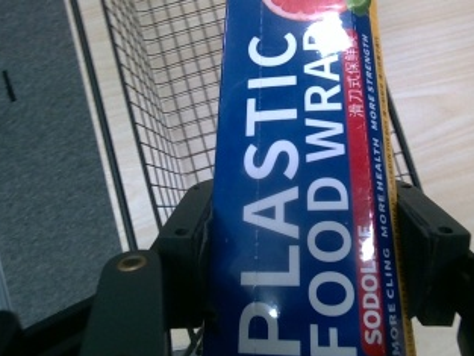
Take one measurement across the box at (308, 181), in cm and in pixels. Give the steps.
Physical size: about 4.4 cm
Endpoints: (215, 181), (392, 181)
Apparent size = 392 - 215 = 177 px
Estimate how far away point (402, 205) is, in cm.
8.1
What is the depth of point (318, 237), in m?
0.077
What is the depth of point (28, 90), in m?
0.969
